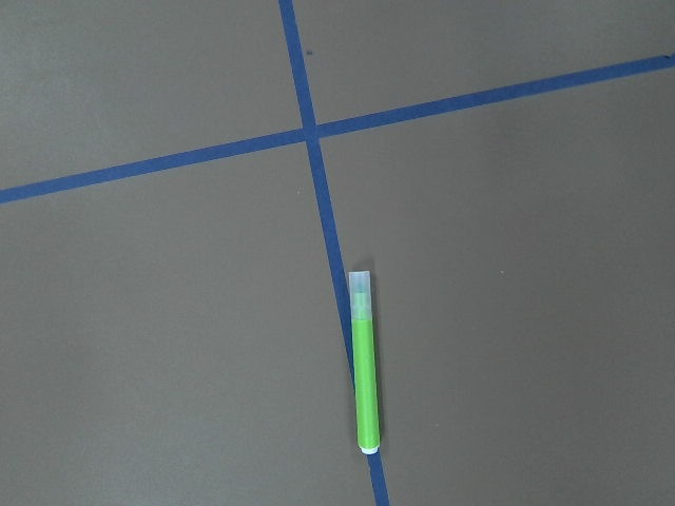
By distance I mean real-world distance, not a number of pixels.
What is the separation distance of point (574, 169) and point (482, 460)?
230mm

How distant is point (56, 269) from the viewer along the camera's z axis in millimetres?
381

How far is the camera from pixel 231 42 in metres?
0.372

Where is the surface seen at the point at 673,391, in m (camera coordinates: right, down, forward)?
(0.252, 0.102, 0.365)

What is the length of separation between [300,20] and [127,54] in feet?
0.444

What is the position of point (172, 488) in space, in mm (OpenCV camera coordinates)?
(-129, 182, 381)

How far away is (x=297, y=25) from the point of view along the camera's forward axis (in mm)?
370

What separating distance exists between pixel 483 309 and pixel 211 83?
26.8cm

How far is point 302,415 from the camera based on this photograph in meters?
0.376

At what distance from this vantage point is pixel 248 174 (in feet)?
1.225

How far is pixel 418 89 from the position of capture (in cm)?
36.7

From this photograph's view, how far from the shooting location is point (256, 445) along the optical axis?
378mm

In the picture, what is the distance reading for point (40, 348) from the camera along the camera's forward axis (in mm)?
383

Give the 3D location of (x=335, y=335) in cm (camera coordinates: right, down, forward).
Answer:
(-0.1, 6.2, 37.4)

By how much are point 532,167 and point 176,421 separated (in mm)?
333

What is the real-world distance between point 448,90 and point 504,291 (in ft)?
0.515

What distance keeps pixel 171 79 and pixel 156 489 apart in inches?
12.53

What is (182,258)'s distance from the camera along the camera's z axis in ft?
1.236
